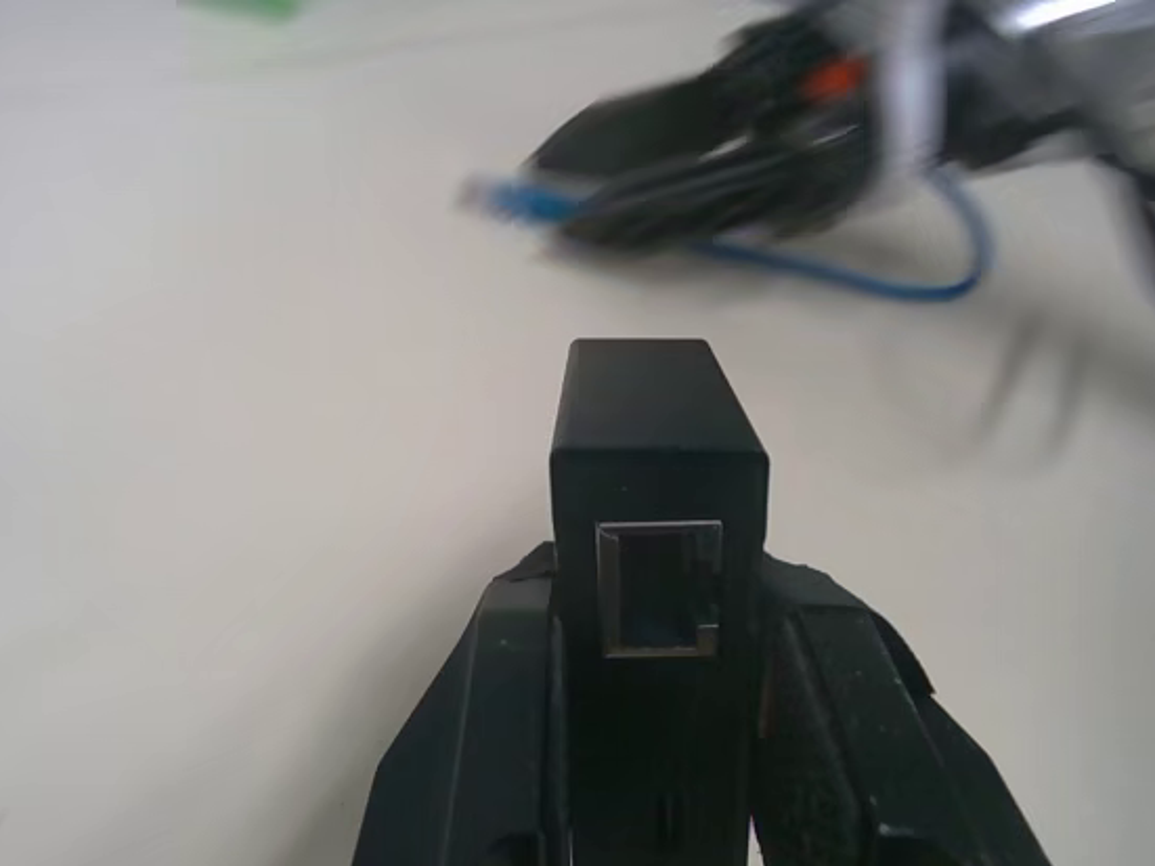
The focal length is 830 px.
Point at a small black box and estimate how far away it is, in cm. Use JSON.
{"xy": [661, 550], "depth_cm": 7.8}
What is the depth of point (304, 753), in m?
0.14
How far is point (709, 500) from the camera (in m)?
0.08
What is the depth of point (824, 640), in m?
0.07
